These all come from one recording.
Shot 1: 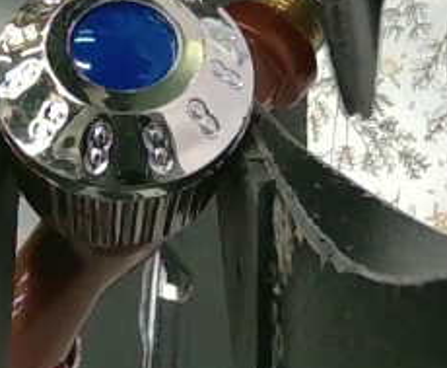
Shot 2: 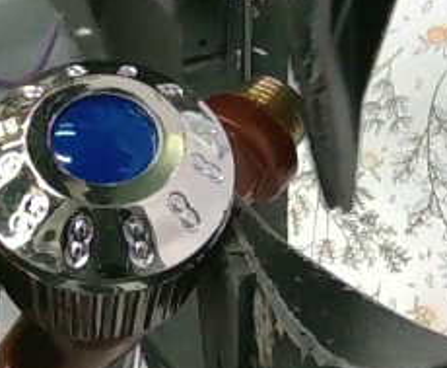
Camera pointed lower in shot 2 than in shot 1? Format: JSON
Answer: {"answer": "no"}
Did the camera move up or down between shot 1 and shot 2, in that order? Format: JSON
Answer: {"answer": "up"}
